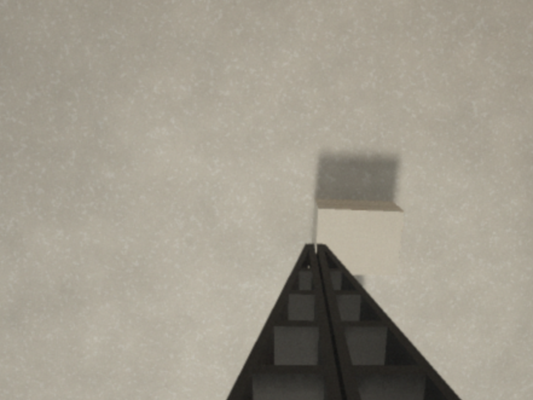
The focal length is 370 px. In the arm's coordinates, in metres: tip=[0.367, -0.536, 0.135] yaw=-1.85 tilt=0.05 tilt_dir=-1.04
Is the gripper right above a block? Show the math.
Block: pixel (360, 233)
Going straight down, the gripper lands at: (300, 189)
Gap right in the picture ≈ 0.040 m
Gap up in the picture ≈ -0.025 m
Picture right, in the arm's axes = (cos(yaw), sin(yaw)) = (cos(-1.85), sin(-1.85)) = (-0.276, -0.961)
Picture up, in the arm's axes = (-sin(yaw), cos(yaw)) = (0.961, -0.276)
Move = gap right × picture right + gap up × picture up = 0.040 × (-0.276, -0.961) + (-0.025) × (0.961, -0.276) = (-0.035, -0.032) m
Target = tip + move = (0.367, -0.536) + (-0.035, -0.032) = (0.332, -0.568) m
Length of the move = √((-0.035)² + (-0.032)²) = 0.047 m
Lined up (within 0.02 m)? 0.047 ≥ 0.02, so no
